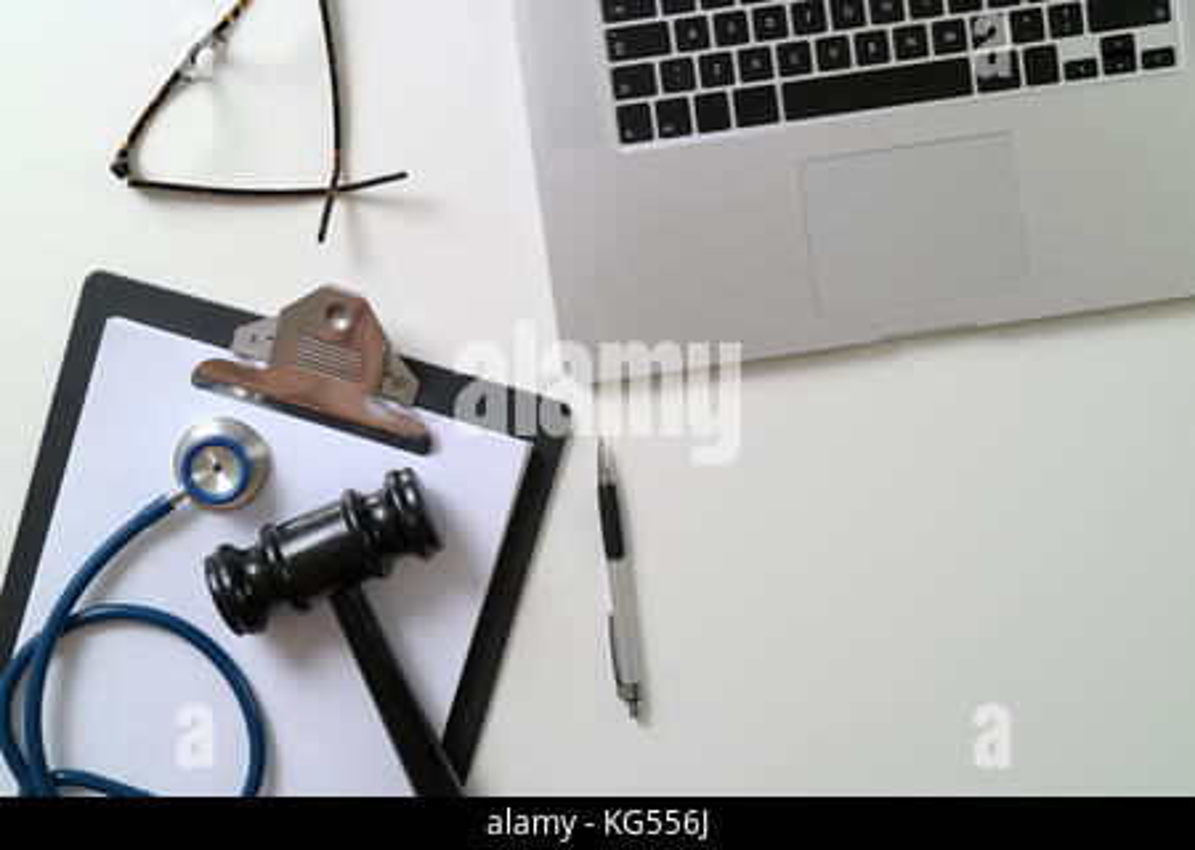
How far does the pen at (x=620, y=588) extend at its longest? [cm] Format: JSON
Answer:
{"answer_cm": 14.0}
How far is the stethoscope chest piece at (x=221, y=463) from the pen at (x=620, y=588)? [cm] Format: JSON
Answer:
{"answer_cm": 20.9}
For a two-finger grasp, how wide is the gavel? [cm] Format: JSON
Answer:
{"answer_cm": 10.7}
